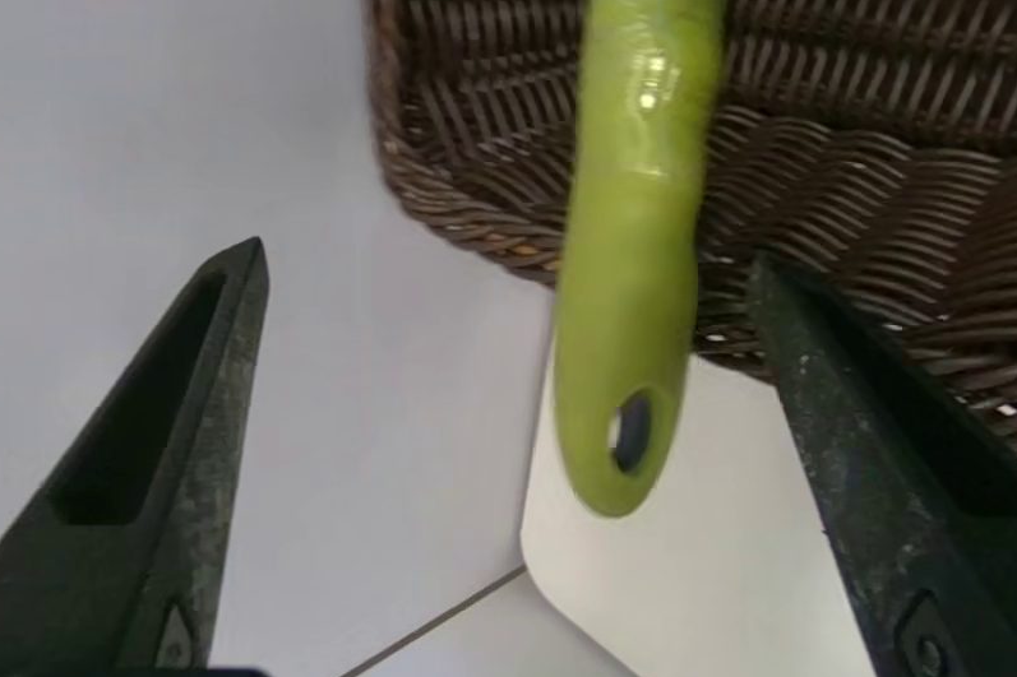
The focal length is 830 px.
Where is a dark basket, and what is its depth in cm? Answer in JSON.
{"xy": [913, 156], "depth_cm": 21.4}
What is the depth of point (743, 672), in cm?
33.1
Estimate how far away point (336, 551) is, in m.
0.327
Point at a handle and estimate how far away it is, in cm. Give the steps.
Location: (638, 219)
Edges: (570, 217), (693, 230)
Span in the image = √((693 − 570)² + (230 − 217)²) = 124 px
True span ≈ 2.7 cm
Depth = focal length × true span ÷ span in the image = 830 × 2.7 ÷ 124 = 18.1 cm
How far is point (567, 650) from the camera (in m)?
0.381
